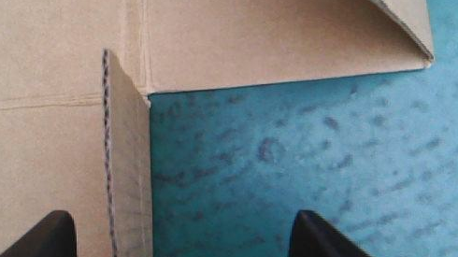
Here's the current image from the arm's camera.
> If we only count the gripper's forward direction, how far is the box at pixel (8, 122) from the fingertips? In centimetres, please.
7.4
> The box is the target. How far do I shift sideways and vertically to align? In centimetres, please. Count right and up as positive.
(-7.0, 0.6)
